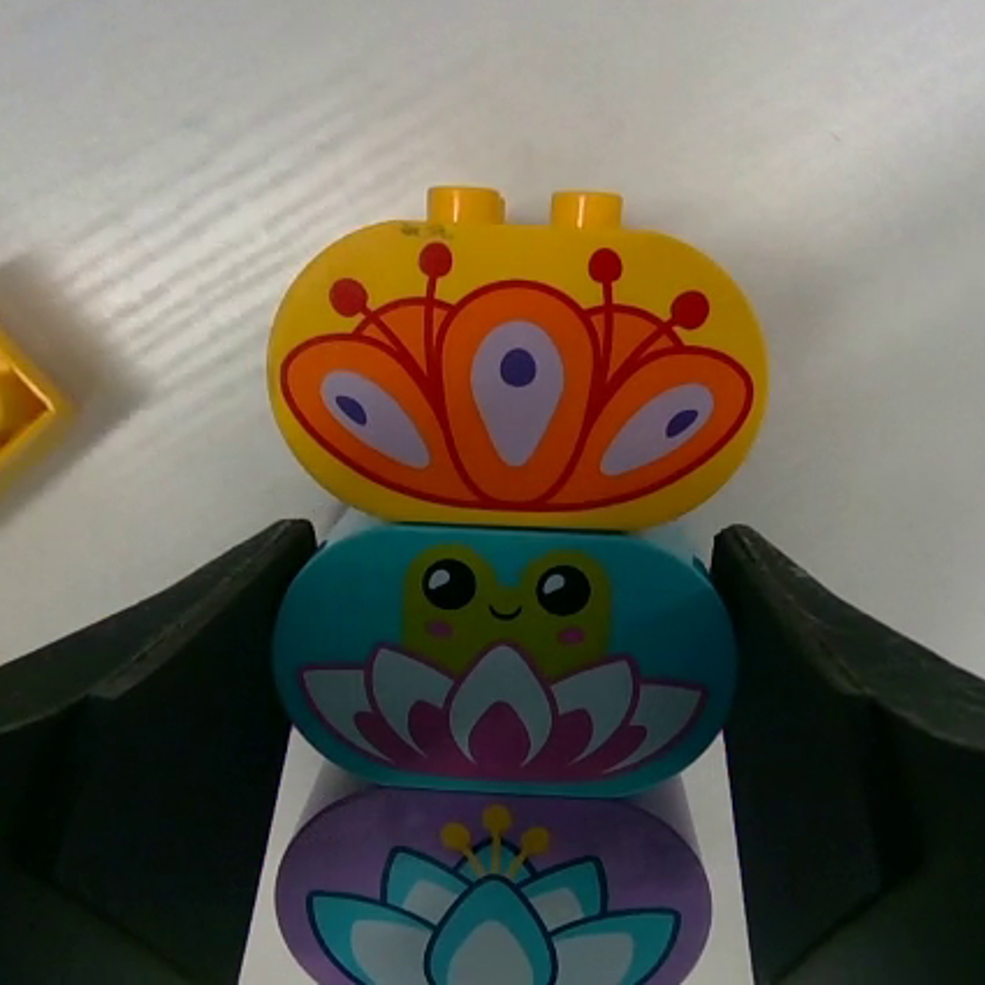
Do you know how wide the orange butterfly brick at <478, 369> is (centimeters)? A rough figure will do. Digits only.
4
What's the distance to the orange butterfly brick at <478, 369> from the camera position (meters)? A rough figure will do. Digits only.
0.11
